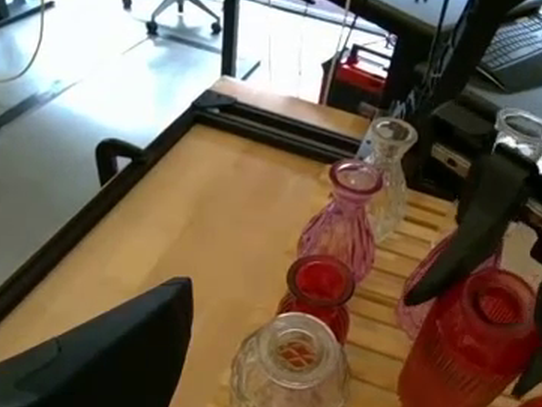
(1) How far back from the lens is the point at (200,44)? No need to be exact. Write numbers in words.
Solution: two hundred ninety-four centimetres
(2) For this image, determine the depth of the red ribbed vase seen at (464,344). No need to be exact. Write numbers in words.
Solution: twenty-two centimetres
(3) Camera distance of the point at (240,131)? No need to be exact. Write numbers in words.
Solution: eighty-three centimetres
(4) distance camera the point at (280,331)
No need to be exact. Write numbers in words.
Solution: twenty-two centimetres
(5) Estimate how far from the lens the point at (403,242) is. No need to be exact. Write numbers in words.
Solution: forty-five centimetres
